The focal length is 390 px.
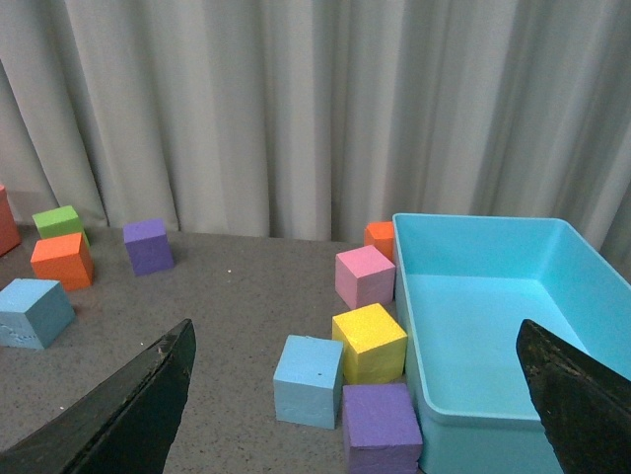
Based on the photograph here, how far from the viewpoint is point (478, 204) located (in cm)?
66.7

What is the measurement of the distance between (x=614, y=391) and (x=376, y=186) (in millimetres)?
600

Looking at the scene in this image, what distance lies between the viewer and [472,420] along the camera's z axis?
11.08 inches

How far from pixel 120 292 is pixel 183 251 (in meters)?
0.13

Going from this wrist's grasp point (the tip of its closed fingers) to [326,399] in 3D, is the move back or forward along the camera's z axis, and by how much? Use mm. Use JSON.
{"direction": "forward", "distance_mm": 263}

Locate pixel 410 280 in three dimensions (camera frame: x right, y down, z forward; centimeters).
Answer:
(14.2, 5.9, 58.9)

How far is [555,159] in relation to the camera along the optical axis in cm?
61.7

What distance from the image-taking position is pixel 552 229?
0.55m

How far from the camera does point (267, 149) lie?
2.181ft

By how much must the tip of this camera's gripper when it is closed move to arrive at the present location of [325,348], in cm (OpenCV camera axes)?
(0.2, 8.5, 29.6)

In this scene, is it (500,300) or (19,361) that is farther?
(500,300)

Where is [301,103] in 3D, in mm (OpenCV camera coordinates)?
(-22, -207, 587)

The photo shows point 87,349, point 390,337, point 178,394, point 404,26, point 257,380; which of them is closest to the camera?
point 178,394

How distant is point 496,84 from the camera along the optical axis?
547 mm

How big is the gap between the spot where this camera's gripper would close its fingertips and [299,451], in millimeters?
318

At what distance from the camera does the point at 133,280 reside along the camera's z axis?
0.59m

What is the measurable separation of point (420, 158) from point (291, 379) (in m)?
0.47

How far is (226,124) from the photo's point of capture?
0.60m

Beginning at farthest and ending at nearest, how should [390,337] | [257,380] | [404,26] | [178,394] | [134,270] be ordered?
1. [134,270]
2. [404,26]
3. [257,380]
4. [390,337]
5. [178,394]

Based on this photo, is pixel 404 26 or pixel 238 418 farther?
pixel 404 26

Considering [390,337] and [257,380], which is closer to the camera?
[390,337]

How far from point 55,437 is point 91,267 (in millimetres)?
621

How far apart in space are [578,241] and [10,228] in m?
0.88

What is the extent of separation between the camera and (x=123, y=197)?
69.0 centimetres

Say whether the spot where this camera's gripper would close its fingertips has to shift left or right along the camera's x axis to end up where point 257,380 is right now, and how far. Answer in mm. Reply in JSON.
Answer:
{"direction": "left", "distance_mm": 72}

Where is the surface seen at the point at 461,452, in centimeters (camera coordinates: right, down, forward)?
(11.5, 16.6, 30.6)

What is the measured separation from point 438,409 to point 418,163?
486mm
